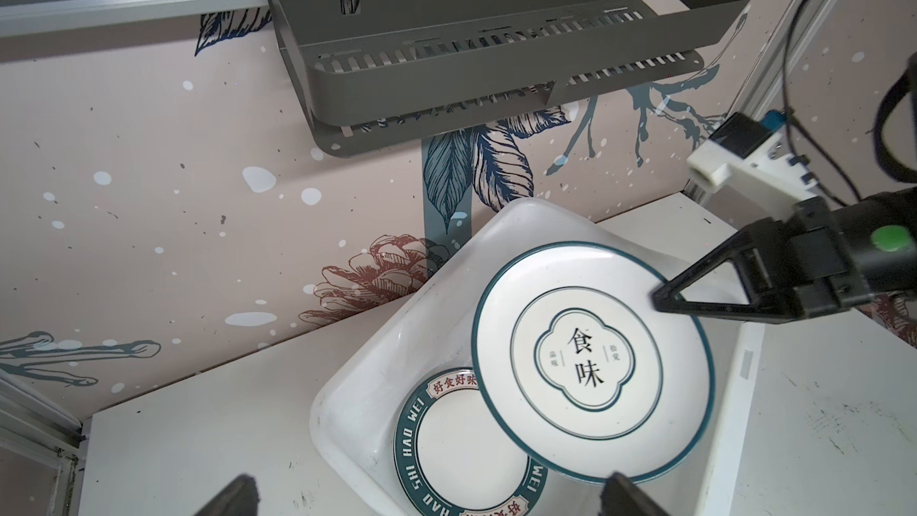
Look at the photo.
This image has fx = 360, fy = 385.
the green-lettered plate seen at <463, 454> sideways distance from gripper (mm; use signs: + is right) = 46
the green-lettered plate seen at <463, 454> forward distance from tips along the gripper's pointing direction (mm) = 231
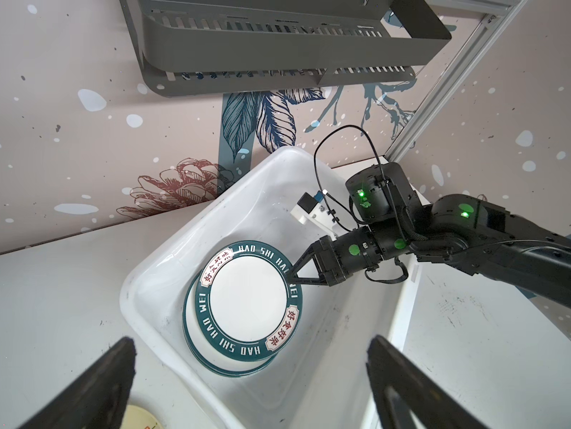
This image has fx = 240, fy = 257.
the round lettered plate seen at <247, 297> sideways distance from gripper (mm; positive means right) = -2
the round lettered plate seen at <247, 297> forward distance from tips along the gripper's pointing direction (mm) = 250
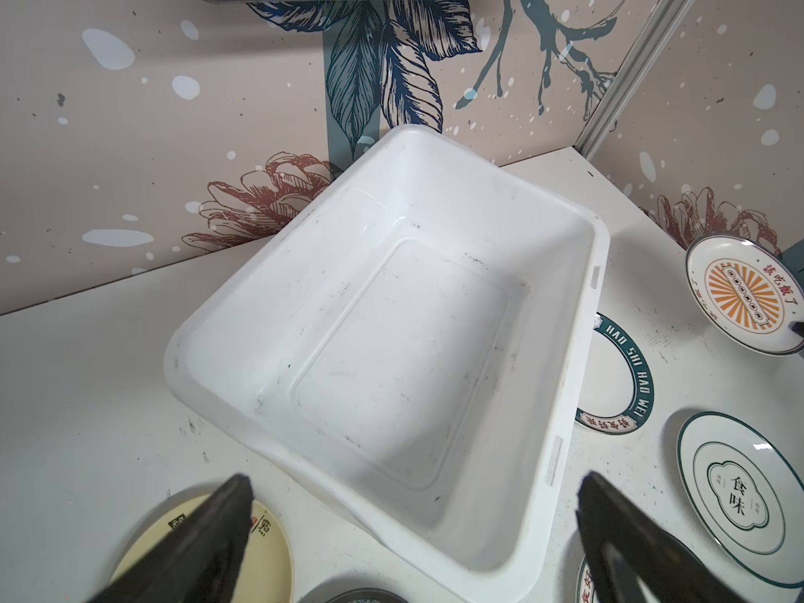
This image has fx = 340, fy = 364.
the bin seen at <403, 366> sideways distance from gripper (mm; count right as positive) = -9
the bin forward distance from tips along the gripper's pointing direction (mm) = 291
